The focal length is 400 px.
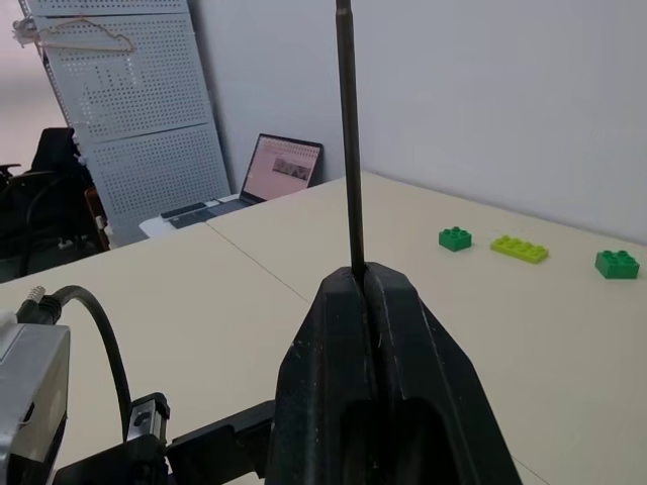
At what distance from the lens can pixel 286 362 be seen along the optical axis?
6.8cm

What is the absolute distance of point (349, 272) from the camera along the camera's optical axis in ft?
0.29

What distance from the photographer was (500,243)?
542 millimetres

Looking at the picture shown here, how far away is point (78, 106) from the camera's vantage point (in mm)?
1359

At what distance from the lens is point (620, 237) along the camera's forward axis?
21.11 inches

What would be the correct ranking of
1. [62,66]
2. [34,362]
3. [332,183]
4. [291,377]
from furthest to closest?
[62,66], [332,183], [34,362], [291,377]

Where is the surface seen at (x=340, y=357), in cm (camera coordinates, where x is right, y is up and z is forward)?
(0.3, -1.8, 6.4)

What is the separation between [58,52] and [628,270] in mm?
1609

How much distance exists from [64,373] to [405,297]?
0.10m

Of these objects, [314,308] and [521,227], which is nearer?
[314,308]

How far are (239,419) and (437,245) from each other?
476 mm

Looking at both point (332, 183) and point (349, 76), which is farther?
point (332, 183)

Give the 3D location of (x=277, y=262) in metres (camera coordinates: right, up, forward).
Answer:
(-0.066, -0.025, 0.587)

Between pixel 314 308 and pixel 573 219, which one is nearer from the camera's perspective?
pixel 314 308

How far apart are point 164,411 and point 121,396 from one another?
78 mm

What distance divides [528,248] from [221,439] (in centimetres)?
48.8

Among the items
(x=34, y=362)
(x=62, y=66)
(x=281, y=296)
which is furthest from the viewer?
(x=62, y=66)

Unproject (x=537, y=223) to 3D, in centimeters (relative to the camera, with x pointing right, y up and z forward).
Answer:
(32.5, 3.2, 60.3)

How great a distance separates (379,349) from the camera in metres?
0.07

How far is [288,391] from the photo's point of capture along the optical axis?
6.2 cm

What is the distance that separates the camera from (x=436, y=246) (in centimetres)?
57.5

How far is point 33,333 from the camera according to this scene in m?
0.10
